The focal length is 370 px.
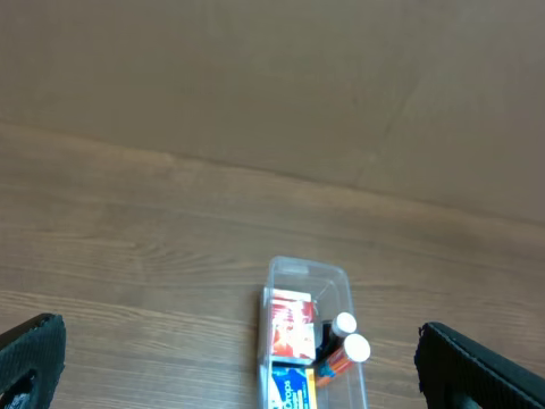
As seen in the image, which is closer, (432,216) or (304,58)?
(304,58)

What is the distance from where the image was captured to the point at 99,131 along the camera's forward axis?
0.76 metres

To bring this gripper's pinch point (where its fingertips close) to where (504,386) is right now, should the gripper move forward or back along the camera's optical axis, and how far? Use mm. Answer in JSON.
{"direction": "back", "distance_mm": 27}

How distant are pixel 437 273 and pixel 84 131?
81.2 centimetres

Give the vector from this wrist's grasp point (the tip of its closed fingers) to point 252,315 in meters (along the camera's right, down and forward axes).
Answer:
(-0.025, 0.153, 0.528)

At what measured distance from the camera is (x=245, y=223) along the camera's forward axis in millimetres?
746

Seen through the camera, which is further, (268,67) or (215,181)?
(215,181)

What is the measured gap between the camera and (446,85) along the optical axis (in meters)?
0.72

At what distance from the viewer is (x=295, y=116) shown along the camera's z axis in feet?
2.48

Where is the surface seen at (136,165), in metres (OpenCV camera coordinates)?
(-0.288, -0.083, 0.759)

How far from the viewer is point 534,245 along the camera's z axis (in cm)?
96.7

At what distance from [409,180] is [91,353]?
75.3 centimetres

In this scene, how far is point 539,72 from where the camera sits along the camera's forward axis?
0.71m

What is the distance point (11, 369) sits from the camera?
0.229 ft

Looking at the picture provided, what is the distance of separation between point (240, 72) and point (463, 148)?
1.689 feet

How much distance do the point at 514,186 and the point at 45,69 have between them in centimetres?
105.9

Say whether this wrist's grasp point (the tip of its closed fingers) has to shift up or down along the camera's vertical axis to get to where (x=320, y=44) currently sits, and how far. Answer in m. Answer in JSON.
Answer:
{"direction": "up", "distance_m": 0.312}

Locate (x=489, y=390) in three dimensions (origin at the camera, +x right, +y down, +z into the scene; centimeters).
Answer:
(4.0, 3.5, 7.2)

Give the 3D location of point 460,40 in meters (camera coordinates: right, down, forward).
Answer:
(0.320, -0.282, 0.658)

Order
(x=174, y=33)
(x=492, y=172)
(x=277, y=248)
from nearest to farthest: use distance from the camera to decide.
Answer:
(x=174, y=33), (x=277, y=248), (x=492, y=172)

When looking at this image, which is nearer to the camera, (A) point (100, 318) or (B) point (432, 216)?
(A) point (100, 318)

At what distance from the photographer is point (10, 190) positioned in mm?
634

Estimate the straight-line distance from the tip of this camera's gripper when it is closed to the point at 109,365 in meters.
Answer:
0.51

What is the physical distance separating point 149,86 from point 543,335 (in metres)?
0.93

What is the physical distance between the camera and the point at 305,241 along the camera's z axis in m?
0.76

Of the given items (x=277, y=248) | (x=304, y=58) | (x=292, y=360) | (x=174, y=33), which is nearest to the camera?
(x=292, y=360)

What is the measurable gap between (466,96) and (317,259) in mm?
426
